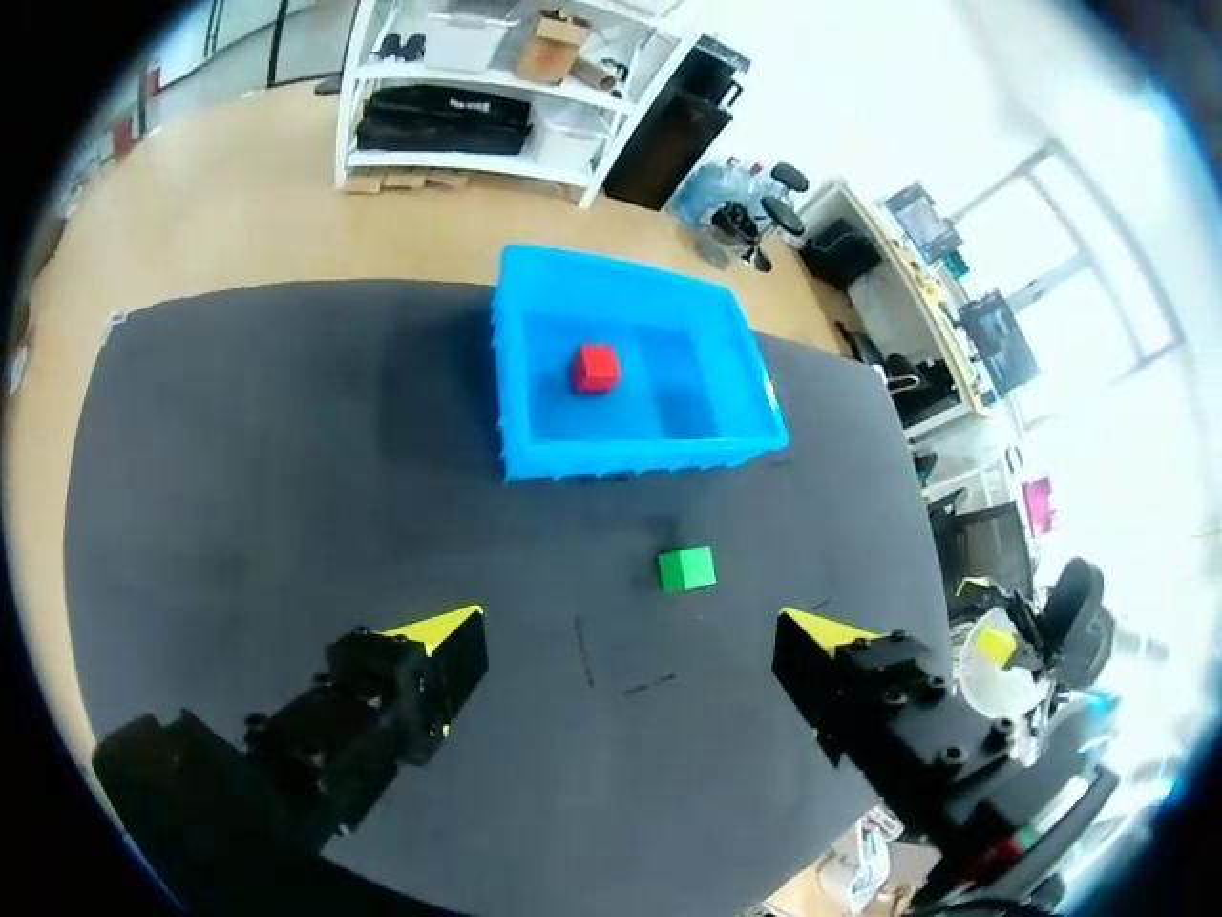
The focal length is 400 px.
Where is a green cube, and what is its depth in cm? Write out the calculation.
Position in the image: (684, 568)
Edges: (661, 573), (712, 565)
Apparent size = √((712 − 661)² + (573 − 565)²) = 52 px
Actual size ≈ 3.9 cm
Depth = focal length × actual size ÷ apparent size = 400 × 3.9 ÷ 52 = 30.0 cm
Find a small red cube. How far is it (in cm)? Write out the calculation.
Position in the image: (596, 363)
Edges: (571, 368), (619, 368)
Apparent size = 619 − 571 = 48 px
Actual size ≈ 3.7 cm
Depth = focal length × actual size ÷ apparent size = 400 × 3.7 ÷ 48 = 30.8 cm
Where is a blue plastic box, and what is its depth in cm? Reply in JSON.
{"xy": [694, 400], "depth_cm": 37.8}
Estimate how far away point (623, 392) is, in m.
0.341
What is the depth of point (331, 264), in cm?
92.9
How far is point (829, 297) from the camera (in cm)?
244.7
